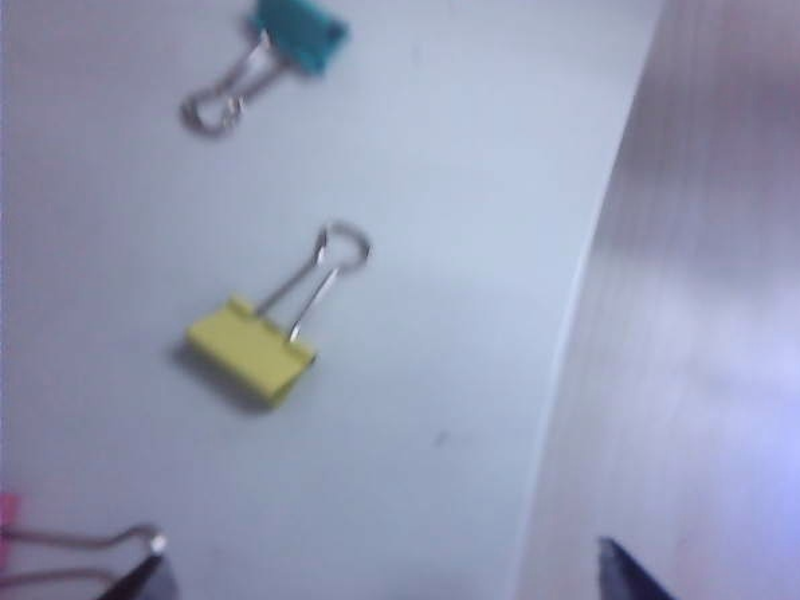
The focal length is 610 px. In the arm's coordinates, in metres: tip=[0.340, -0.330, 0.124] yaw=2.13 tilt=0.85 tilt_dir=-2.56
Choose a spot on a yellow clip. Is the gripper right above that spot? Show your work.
Yellow clip: pixel (251, 351)
Spot straight below the gripper: (400, 559)
Error right in the image ≈ -0.035 m
Error up in the image ≈ 0.043 m
Image right, in the arm's axes = (cos(yaw), sin(yaw)) = (cos(2.13), sin(2.13)) = (-0.531, 0.848)
Image up, in the arm's axes = (-sin(yaw), cos(yaw)) = (-0.848, -0.531)
Move = error right × image right + error up × image up = -0.035 × (-0.531, 0.848) + 0.043 × (-0.848, -0.531) = (-0.018, -0.053) m
Goal = tip + move = (0.340, -0.330) + (-0.018, -0.053) = (0.322, -0.383) m
Length of the move = √((-0.018)² + (-0.053)²) = 0.056 m
Lined up (within 0.02 m)? 0.056 ≥ 0.02, so no
